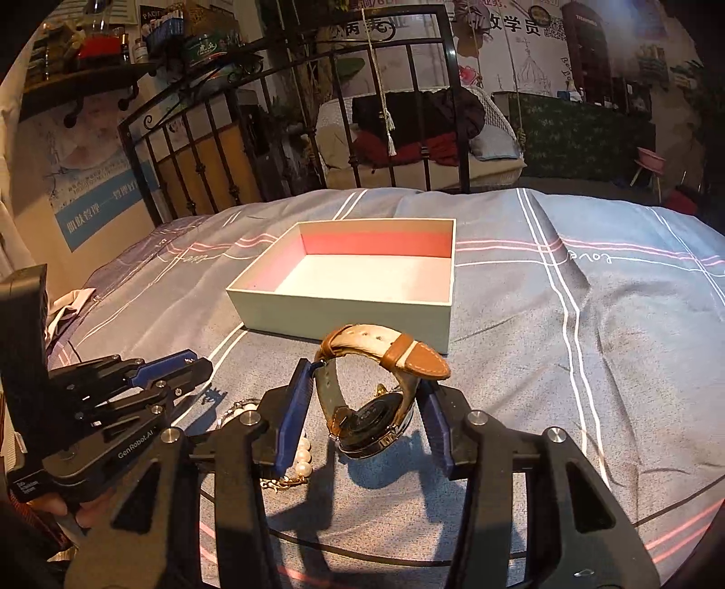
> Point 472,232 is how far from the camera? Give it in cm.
34.2 centimetres
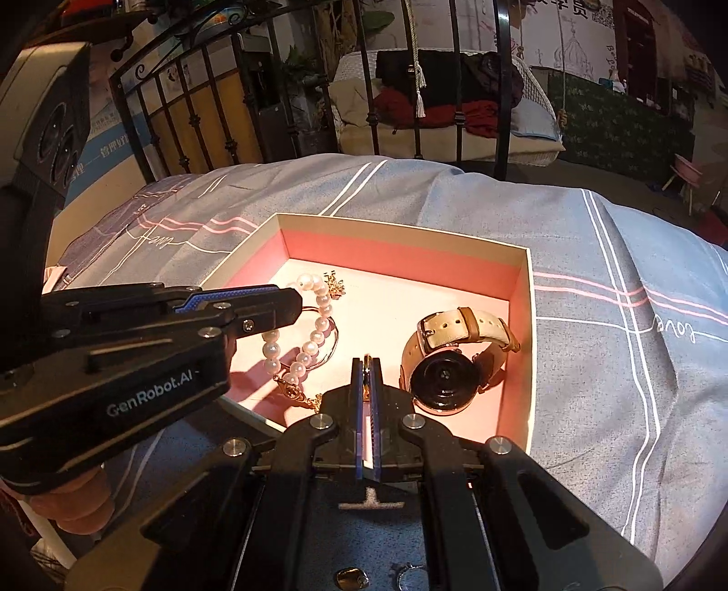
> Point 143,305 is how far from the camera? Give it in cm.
9.5 centimetres
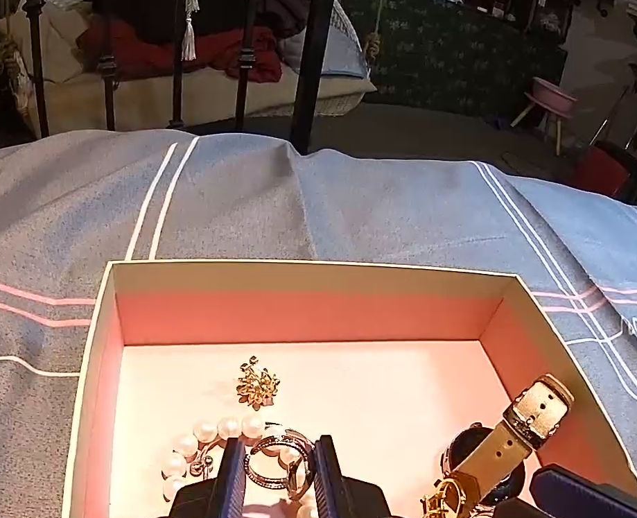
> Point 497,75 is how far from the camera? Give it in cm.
247.6 centimetres
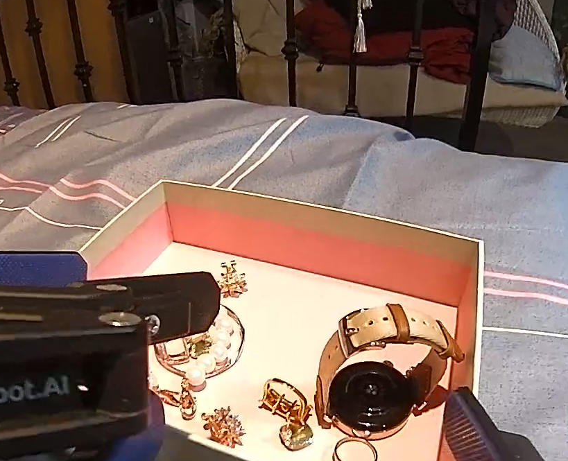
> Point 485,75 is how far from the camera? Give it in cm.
69.3 centimetres
